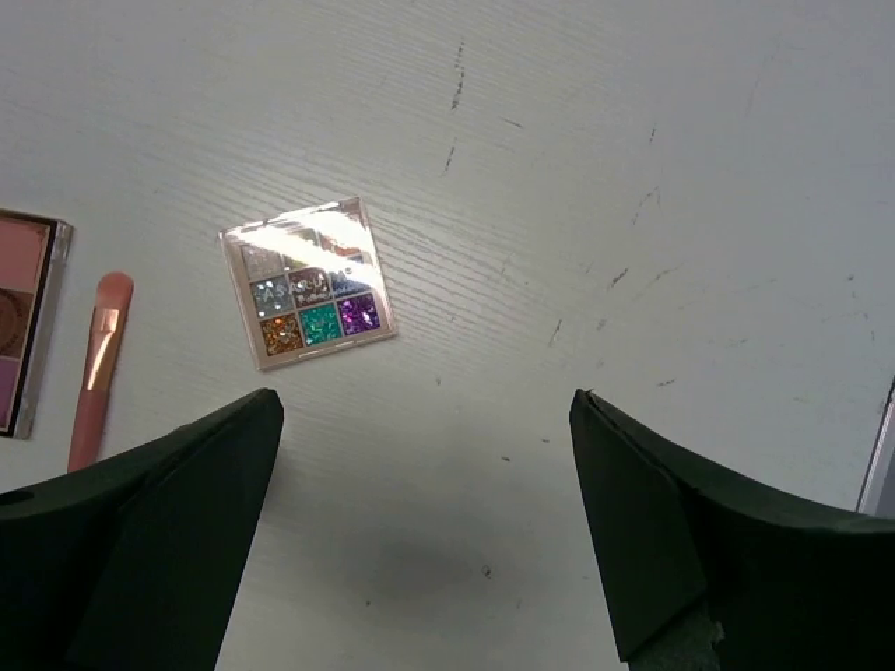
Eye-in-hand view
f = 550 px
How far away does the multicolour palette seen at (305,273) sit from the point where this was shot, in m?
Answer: From the lens, the multicolour palette seen at (305,273) is about 0.272 m away.
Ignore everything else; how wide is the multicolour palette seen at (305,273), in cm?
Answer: The multicolour palette seen at (305,273) has a width of 7.1 cm.
